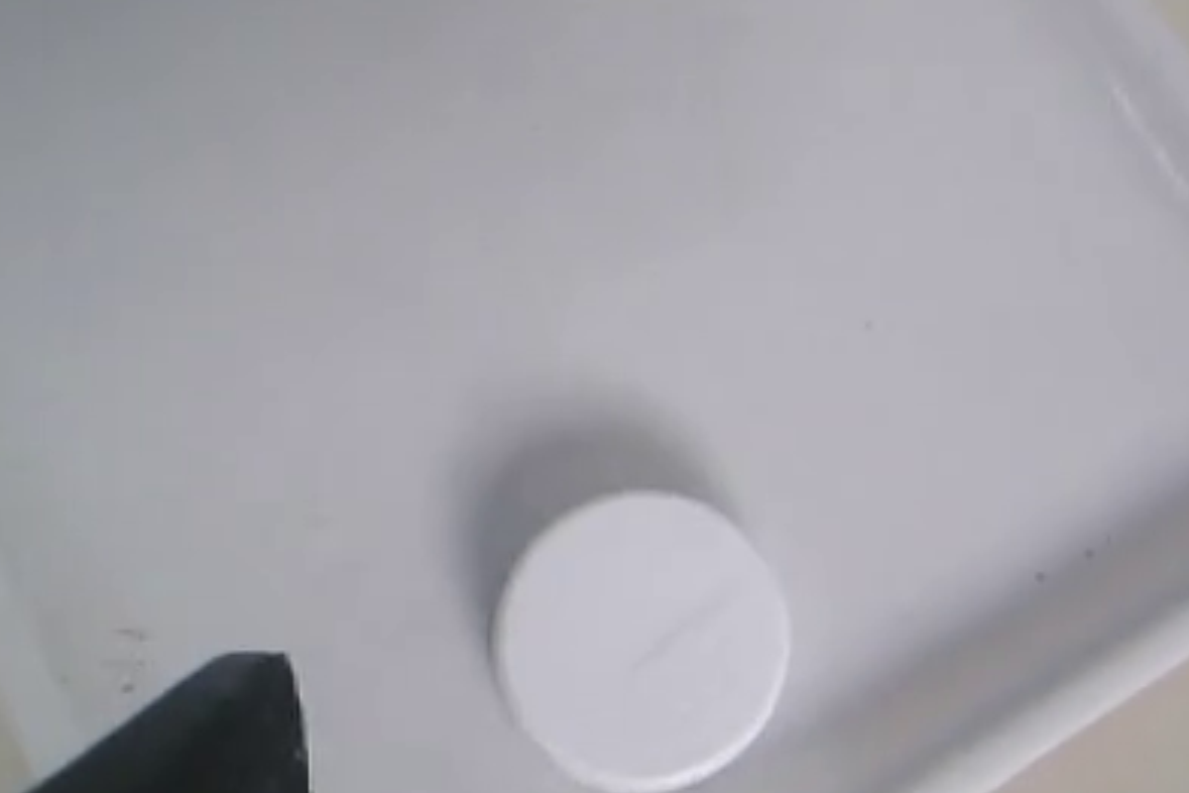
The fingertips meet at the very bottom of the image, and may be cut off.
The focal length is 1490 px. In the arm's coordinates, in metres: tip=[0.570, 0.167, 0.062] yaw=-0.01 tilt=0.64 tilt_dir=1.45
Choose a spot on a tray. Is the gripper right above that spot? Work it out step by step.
Tray: at (388, 122)
Going straight down, the gripper lands at: (710, 763)
Error right in the picture ≈ -0.052 m
Error up in the picture ≈ 0.095 m
Picture right, in the arm's axes = (cos(yaw), sin(yaw)) = (cos(-0.01), sin(-0.01)) = (1.000, -0.010)
Picture up, in the arm's axes = (-sin(yaw), cos(yaw)) = (0.010, 1.000)
Move = error right · picture right + error up · picture up = -0.052 · (1.000, -0.010) + 0.095 · (0.010, 1.000) = (-0.051, 0.096) m
New position = tip + move = (0.570, 0.167) + (-0.051, 0.096) = (0.519, 0.263) m
Length of the move = √((-0.051)² + 0.096²) = 0.109 m
Lined up (within 0.02 m)? 0.109 ≥ 0.02, so no
